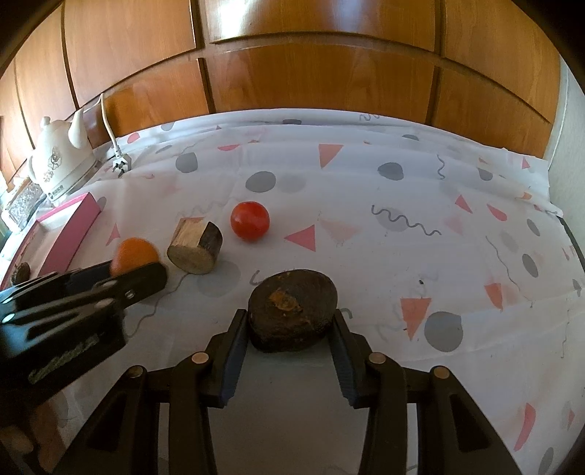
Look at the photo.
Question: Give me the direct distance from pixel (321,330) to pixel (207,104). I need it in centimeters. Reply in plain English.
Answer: I get 41.0 cm.

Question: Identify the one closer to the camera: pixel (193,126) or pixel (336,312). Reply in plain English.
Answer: Should be pixel (336,312).

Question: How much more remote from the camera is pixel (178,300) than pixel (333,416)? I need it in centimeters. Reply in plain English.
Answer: 4.7 cm, approximately.

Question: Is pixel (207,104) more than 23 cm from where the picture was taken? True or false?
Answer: True

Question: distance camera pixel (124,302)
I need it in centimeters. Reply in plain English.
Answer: Approximately 9.2 cm.

